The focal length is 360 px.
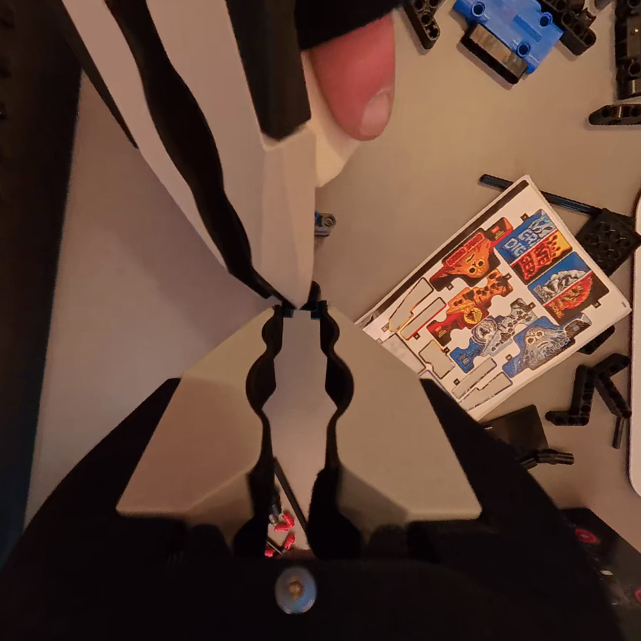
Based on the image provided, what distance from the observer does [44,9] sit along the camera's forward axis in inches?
7.27

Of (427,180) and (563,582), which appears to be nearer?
(563,582)

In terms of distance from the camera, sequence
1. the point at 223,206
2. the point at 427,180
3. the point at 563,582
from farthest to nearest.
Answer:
the point at 427,180 → the point at 223,206 → the point at 563,582

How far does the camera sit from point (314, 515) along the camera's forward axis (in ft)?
0.820

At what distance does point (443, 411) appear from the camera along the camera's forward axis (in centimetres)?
8.5

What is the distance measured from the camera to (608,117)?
0.713 ft

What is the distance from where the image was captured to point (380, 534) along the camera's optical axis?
0.189 ft

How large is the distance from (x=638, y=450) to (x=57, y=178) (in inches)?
16.25

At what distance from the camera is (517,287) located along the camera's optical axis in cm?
23.4

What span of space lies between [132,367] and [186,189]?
0.524 ft

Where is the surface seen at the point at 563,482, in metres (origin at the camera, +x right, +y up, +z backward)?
(0.171, -0.116, -0.257)

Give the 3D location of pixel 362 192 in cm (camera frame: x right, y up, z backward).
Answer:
(2.4, 7.6, -22.4)

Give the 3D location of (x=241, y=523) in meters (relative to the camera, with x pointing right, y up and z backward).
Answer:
(-0.017, -0.043, -0.071)

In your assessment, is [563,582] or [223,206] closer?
[563,582]

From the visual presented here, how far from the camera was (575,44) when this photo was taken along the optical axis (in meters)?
0.215

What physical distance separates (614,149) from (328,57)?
0.729 feet

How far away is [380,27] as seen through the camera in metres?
0.088

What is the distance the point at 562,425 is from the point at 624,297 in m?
0.089

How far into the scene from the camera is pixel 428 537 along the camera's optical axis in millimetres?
59

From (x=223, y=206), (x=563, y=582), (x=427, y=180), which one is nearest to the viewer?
(x=563, y=582)

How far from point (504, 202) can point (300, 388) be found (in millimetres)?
170

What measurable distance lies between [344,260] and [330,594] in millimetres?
196
